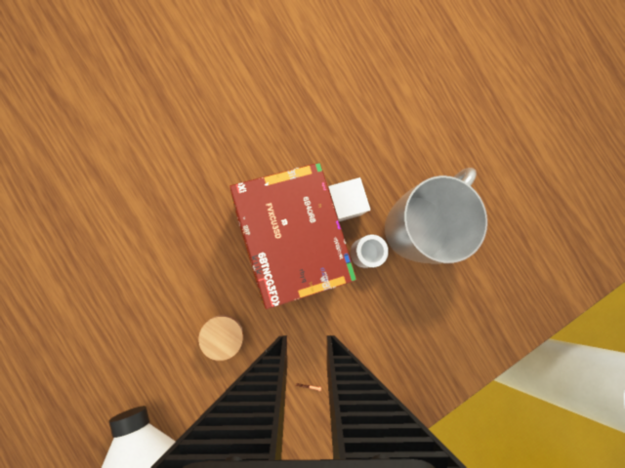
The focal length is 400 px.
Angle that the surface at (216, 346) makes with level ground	0 degrees
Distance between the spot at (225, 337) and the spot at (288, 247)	11.7 cm
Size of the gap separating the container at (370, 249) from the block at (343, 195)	2.4 cm
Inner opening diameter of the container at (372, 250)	2.4 cm
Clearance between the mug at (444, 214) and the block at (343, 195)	2.2 cm
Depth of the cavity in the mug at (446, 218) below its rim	6.6 cm
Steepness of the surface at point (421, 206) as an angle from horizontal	0 degrees
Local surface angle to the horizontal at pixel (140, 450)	43 degrees
